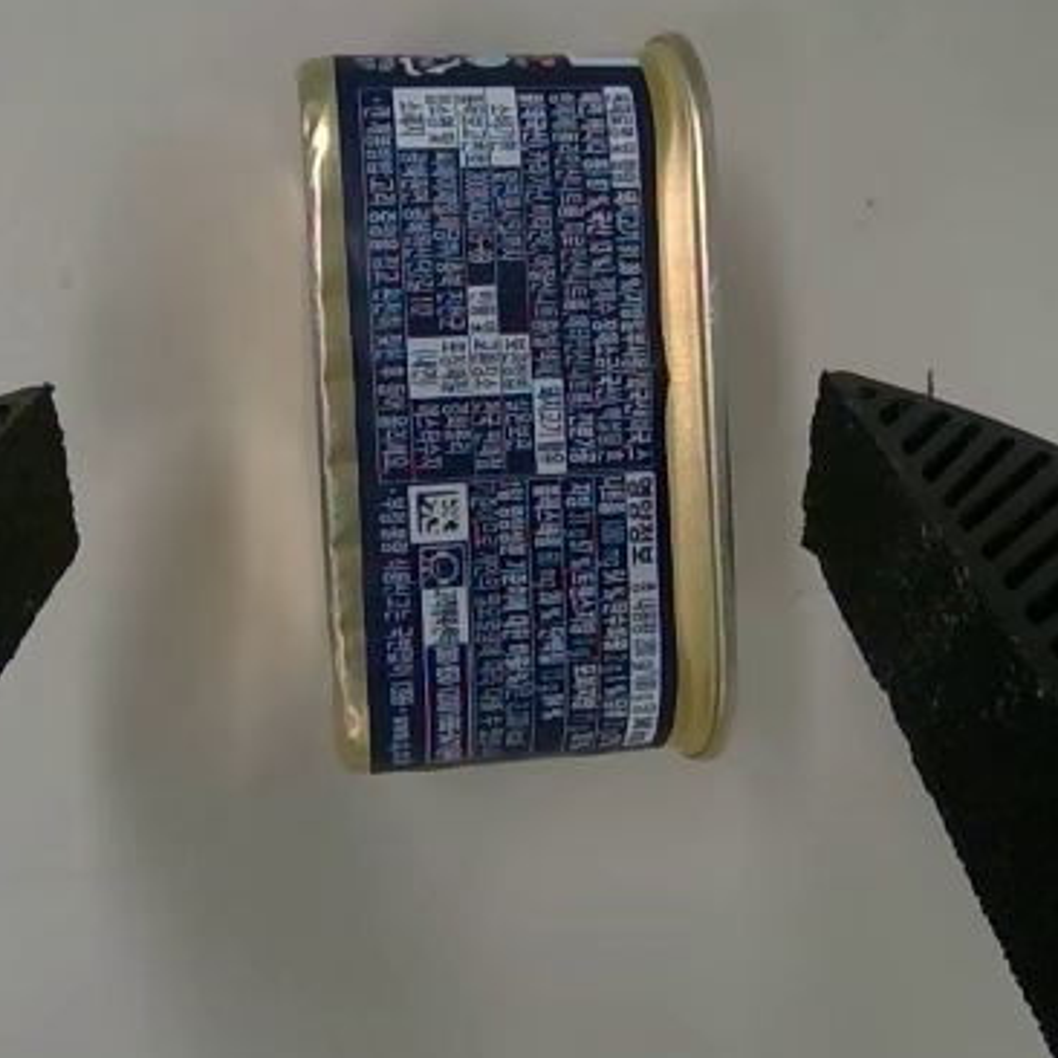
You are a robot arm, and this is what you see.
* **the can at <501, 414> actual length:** 8.9 cm
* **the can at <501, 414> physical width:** 4.9 cm
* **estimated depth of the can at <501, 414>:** 14.0 cm
